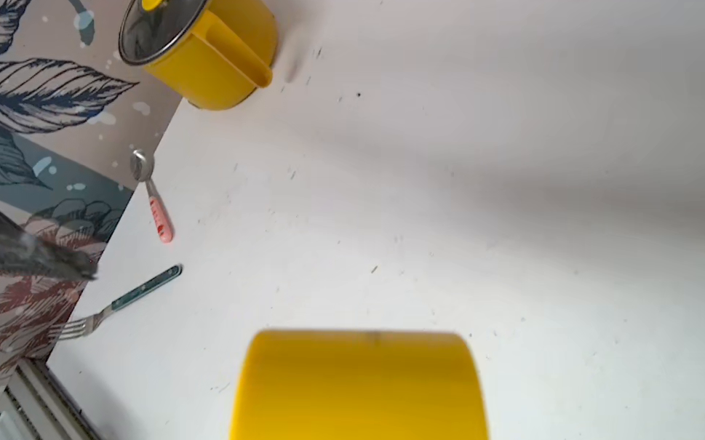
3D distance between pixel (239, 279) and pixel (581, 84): 37.5 cm
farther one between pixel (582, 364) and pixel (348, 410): pixel (582, 364)
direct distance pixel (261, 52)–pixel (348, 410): 59.5 cm
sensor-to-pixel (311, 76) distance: 59.0 cm
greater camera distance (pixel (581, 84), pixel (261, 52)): pixel (261, 52)
